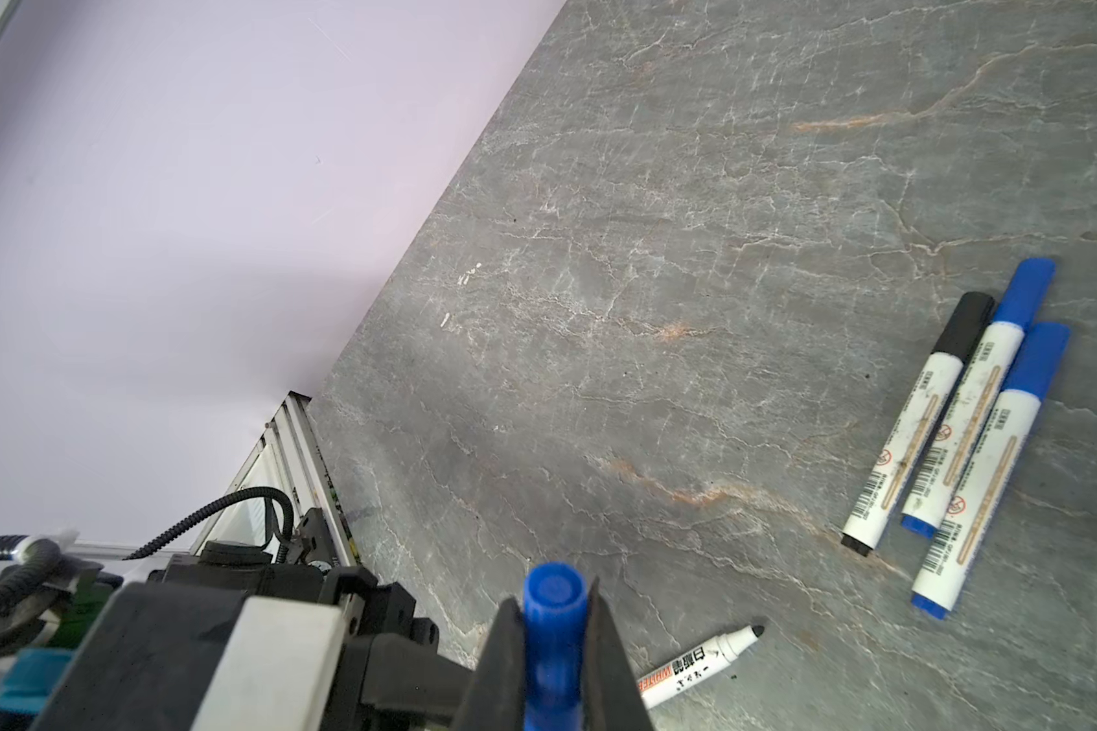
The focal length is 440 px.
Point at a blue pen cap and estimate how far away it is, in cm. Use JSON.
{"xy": [1044, 341], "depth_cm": 20.0}
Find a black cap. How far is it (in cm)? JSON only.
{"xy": [967, 322], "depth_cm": 21.9}
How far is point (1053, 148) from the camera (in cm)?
23.0
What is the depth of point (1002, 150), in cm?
24.3
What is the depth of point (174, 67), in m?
0.434
